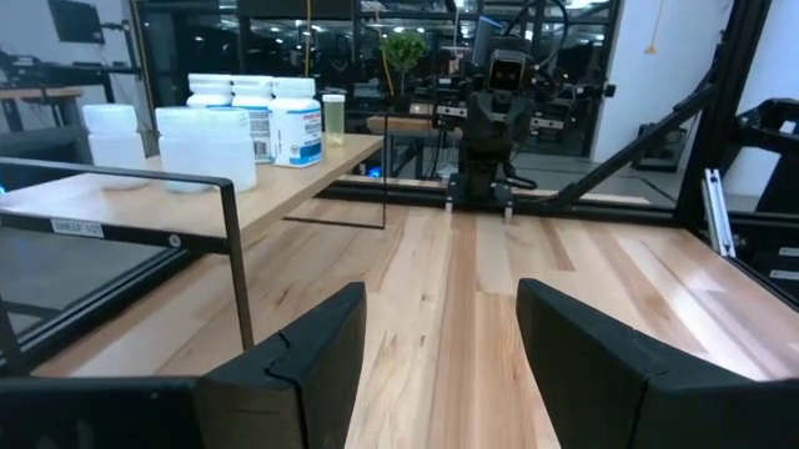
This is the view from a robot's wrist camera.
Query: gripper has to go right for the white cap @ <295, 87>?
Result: No.
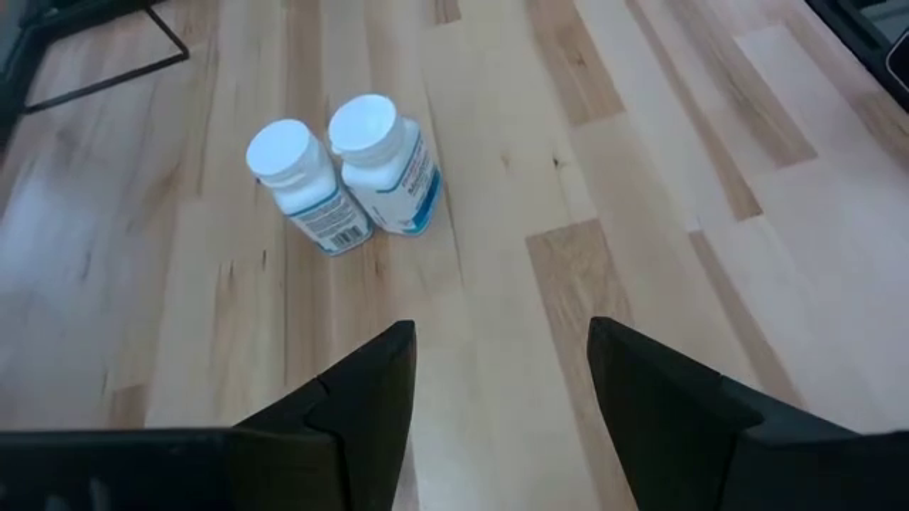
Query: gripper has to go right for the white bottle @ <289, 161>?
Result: No.
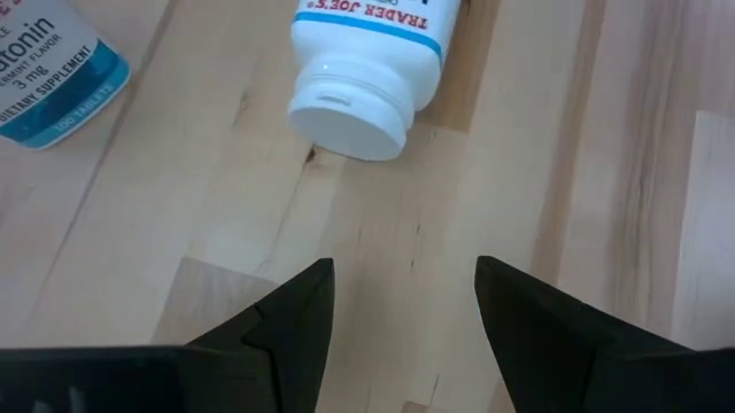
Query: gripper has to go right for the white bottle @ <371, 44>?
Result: No.
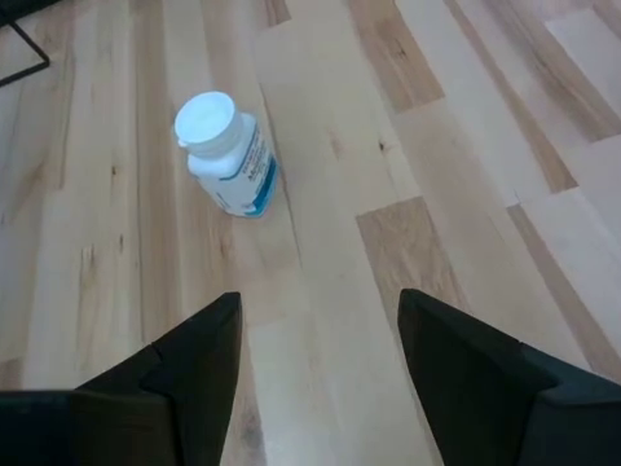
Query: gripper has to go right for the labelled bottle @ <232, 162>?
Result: No.
